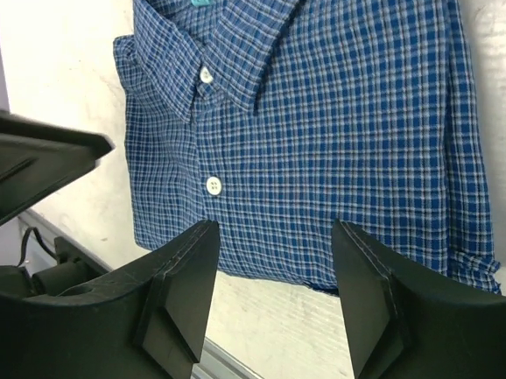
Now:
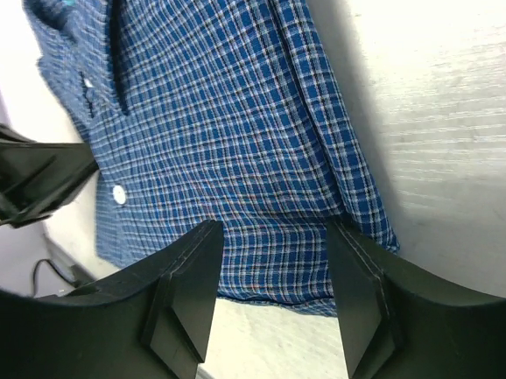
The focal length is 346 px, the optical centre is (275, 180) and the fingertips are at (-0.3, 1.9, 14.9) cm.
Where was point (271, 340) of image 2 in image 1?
[326, 327]
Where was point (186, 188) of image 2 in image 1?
[299, 190]
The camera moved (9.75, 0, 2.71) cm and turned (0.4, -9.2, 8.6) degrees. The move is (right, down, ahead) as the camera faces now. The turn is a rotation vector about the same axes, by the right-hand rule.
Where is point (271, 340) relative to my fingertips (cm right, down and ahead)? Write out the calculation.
In image 1: (326, 327)
Lens distortion: small
Corrected for the turn = (326, 327) rotated by (-0.4, 9.2, -8.6) degrees = (408, 322)
Shift in x = 408 − 271 = 137 px
Pixels from centre = 408 − 275 = 133 px
Depth = (focal length × move right − pixels from centre × move ahead) / shift = (346 × 9.75 − 133 × 2.71) / 137 = (3373.5 − 360.43) / 137 = 3013.07 / 137 = 22.0 cm
Right of the camera = (x − centre x) × depth / focal length = (271 − 275) × 22.0 / 346 = -0.3 cm
Down from the camera = (y − centre y) × depth / focal length = (340 − 180) × 22.0 / 346 = 10.2 cm
Offset = (right, down, depth) − fingertips = (-0.3, 10.2, 22.0) − (-0.3, 1.9, 14.9) = (0.0, 8.3, 7.1) cm
Between the fingers? no
